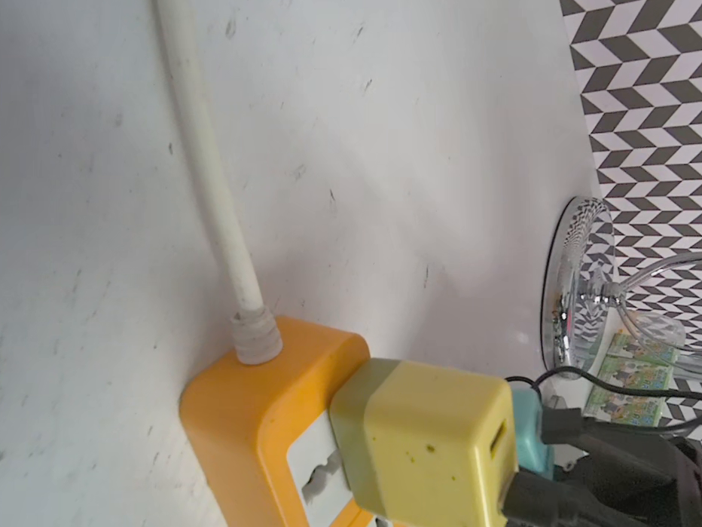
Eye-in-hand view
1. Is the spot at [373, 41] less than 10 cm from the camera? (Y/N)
N
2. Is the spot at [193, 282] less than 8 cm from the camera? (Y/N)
N
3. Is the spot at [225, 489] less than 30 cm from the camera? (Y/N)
Y
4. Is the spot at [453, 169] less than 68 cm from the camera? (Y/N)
Y
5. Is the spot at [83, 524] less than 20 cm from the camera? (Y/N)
Y
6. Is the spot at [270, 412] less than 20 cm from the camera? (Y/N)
Y
